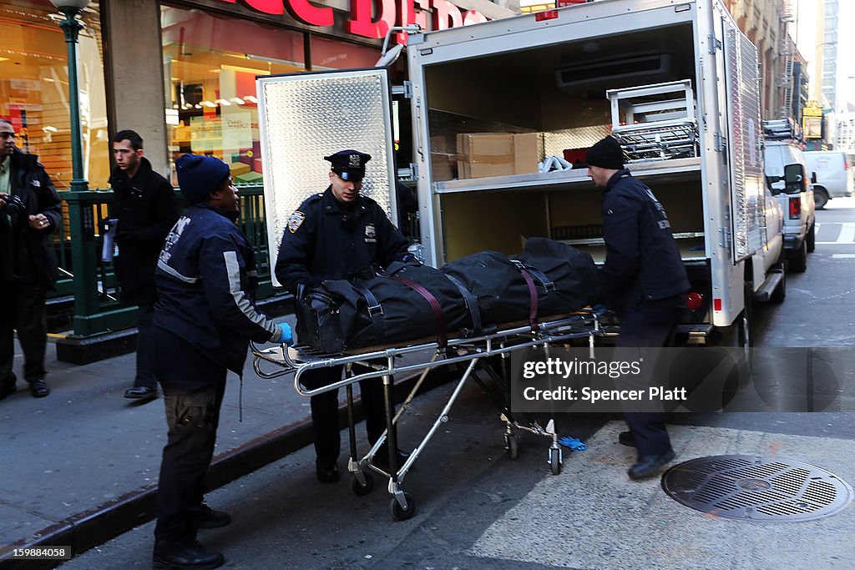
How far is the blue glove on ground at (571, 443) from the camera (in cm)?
507.4
